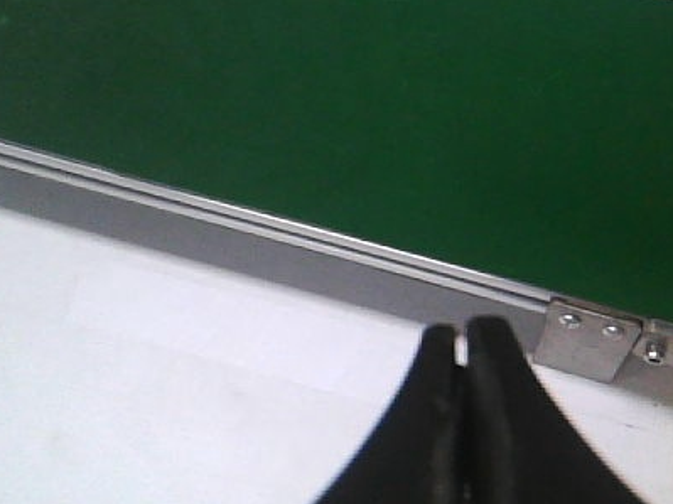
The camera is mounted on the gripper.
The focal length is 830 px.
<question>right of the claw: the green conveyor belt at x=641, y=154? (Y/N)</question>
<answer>Y</answer>
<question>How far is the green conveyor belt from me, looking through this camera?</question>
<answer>0.32 meters</answer>
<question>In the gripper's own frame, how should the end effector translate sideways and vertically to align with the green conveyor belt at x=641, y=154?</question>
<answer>right 0.07 meters / down 0.04 meters</answer>
